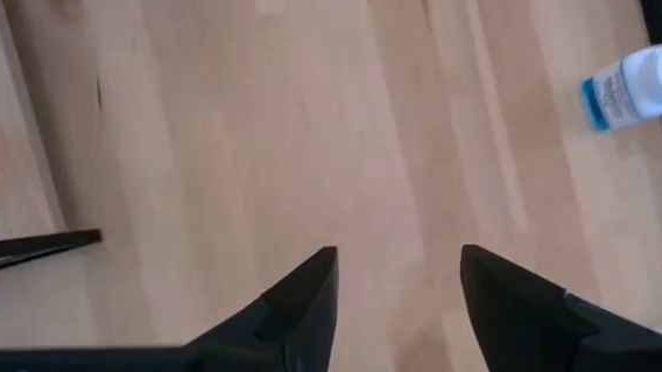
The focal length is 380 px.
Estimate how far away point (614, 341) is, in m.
0.057
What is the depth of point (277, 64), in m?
0.324
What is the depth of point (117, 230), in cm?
31.5
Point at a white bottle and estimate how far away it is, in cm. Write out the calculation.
Location: (648, 84)
Edge pixels: (638, 52), (659, 115)
Apparent size = √((659 − 638)² + (115 − 52)²) = 66 px
Actual size ≈ 4.9 cm
Distance = focal length × actual size / apparent size = 380 × 4.9 / 66 = 28.2 cm
